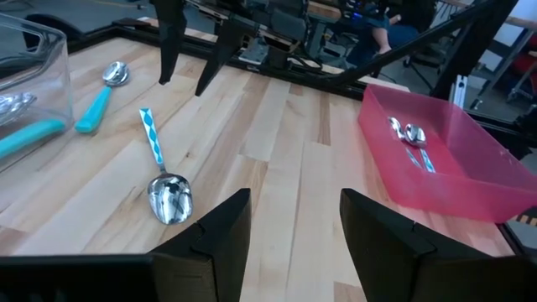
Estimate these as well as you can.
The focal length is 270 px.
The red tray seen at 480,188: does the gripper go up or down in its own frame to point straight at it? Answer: down
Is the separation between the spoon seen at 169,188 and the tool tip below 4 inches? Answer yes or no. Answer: no
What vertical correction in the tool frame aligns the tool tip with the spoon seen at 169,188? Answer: down 2.9 inches
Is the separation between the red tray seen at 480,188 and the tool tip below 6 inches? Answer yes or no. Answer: no
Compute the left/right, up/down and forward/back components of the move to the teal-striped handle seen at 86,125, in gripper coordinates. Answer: left 9.3 inches, down 1.0 inches and forward 8.8 inches
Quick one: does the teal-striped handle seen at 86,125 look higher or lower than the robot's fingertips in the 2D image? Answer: higher
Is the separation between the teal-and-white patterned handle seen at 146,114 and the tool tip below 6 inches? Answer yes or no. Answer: no
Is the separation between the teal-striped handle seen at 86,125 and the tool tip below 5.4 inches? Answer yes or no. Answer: no
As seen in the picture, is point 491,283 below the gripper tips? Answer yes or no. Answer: yes
